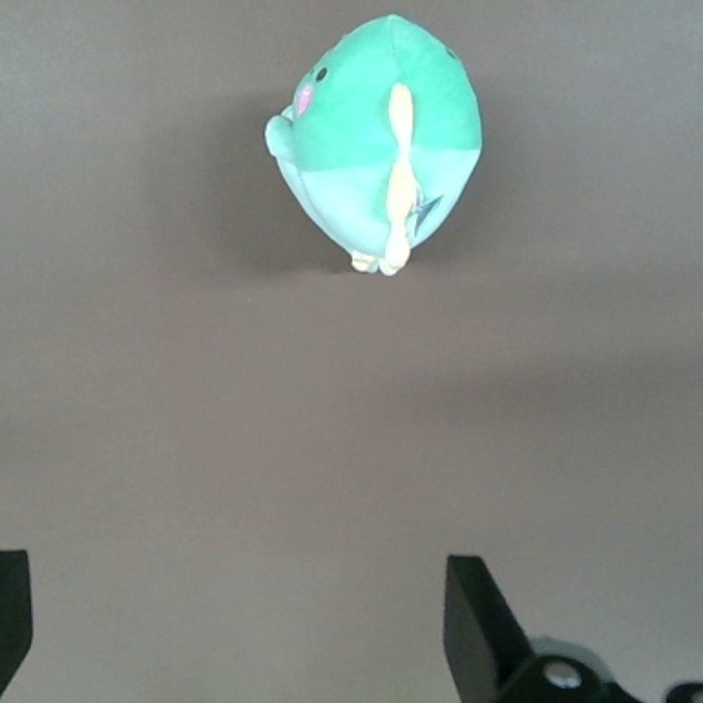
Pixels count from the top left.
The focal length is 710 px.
Next target the plush @ 373,143: what gripper-frame move gets the fingertips there, in inches? A rough figure will do. Number only. Use signs: + is right and down and forward. -> [+2, -5, +8]
